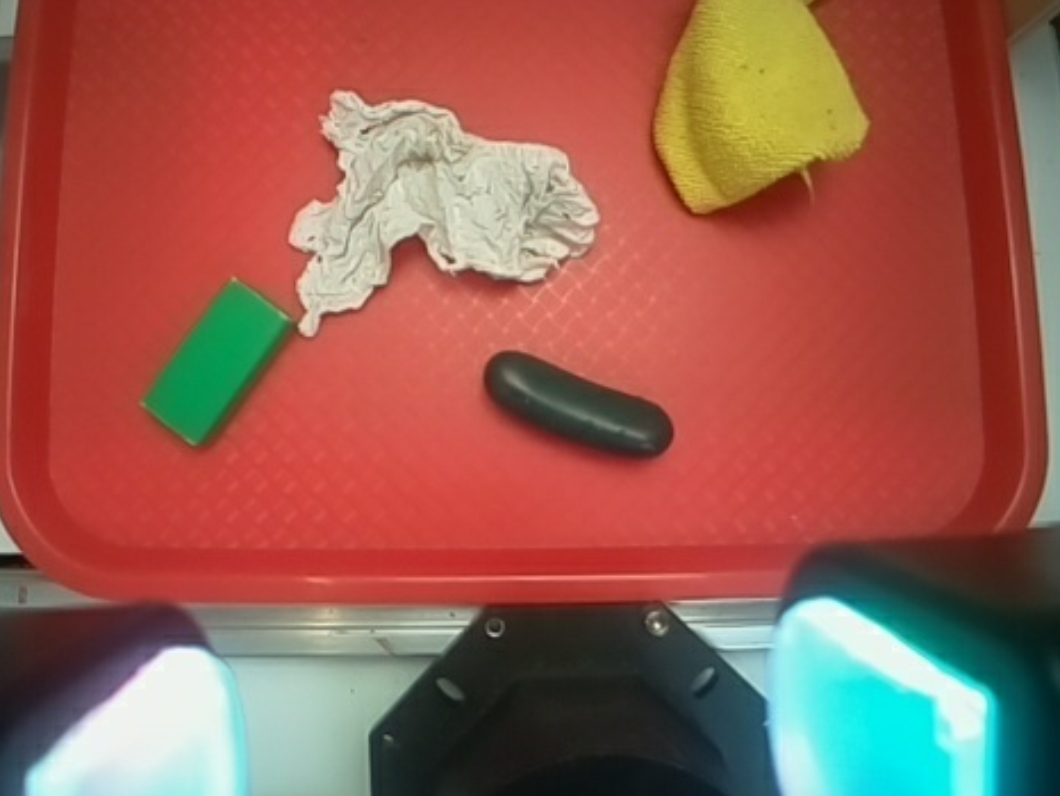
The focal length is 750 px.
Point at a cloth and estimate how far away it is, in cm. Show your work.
Pixel: (754, 85)
Edges: (665, 82), (842, 63)
Apparent span = sqrt((842 - 665)^2 + (82 - 63)^2) = 178 px
Actual span: about 6.5 cm
Distance from the camera = focal length * actual span / apparent span = 750 * 6.5 / 178 = 27.4 cm
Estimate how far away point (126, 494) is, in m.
0.288
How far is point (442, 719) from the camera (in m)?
0.258
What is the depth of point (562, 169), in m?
0.277
